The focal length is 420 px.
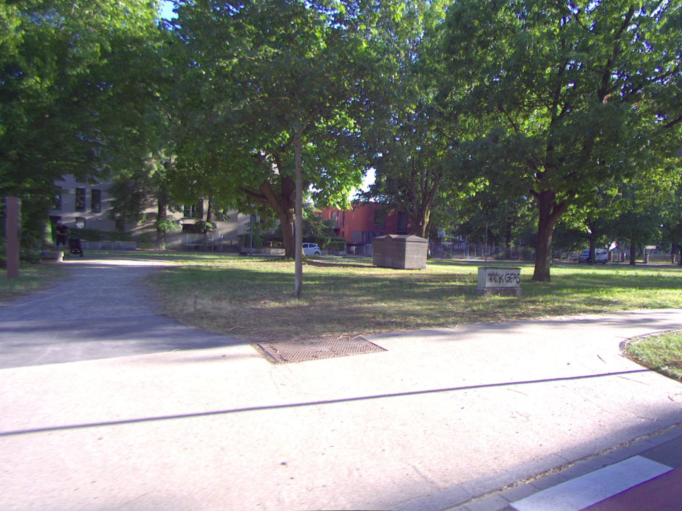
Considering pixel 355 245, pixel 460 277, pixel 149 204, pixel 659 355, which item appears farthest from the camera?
pixel 355 245

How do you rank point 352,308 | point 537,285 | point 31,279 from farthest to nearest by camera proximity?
point 537,285 > point 31,279 > point 352,308

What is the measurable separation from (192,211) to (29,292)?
43375 mm

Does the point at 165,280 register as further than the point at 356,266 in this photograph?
No

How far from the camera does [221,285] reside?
377 inches

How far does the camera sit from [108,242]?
40.0 m

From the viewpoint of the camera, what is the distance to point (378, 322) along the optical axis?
22.6ft

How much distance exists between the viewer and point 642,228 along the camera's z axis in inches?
1979

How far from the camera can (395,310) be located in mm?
7934

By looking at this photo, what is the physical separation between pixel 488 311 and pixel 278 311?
13.7 feet

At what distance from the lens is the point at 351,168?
22.8 meters

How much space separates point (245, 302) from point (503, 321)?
471 centimetres

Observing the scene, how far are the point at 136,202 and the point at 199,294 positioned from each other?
38028 mm

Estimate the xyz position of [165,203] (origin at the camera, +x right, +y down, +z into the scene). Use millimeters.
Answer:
(-19737, -5576, 47922)

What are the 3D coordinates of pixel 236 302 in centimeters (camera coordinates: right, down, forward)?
(-192, 82, 778)

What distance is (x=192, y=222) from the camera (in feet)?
153

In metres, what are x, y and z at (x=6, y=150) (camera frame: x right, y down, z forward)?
(-9.95, -3.00, 12.82)

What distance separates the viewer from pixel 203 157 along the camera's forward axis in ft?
71.9

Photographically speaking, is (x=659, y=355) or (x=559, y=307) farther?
(x=559, y=307)

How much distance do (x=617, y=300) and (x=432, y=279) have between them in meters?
5.12

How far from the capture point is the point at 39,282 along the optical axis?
9281mm

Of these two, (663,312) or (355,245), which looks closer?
(663,312)

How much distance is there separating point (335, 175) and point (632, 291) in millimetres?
13666
